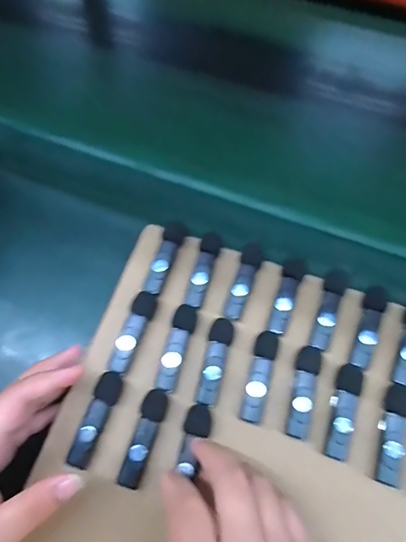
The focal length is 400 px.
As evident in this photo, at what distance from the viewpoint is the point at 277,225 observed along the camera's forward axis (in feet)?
1.160

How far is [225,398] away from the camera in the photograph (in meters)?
0.286

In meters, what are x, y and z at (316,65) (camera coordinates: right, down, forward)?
(0.198, -0.359, 0.690)

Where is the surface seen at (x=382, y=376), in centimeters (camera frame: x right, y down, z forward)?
(13.2, 7.8, 29.1)

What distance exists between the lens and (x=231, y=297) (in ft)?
1.009

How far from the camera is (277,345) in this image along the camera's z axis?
0.296 m

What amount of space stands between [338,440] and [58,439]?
19.7 cm

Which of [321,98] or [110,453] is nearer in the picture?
[110,453]

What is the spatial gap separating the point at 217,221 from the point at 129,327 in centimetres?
12.1

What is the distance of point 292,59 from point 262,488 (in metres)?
0.702

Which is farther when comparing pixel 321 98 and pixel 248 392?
pixel 321 98

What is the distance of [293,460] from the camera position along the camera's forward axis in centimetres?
27.0

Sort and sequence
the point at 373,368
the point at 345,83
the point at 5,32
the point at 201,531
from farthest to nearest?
the point at 5,32
the point at 345,83
the point at 373,368
the point at 201,531

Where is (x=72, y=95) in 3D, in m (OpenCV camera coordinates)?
(-0.306, -0.409, 0.927)

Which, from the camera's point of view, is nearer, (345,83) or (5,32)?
(345,83)

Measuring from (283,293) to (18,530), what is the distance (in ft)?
0.743

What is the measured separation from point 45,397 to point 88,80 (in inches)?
32.29

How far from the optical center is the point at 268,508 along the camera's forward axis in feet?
0.698

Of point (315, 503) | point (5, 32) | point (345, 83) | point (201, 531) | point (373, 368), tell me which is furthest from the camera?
point (5, 32)

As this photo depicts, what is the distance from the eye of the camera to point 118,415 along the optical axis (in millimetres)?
289

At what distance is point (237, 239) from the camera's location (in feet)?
1.111

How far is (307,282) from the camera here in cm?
31.4
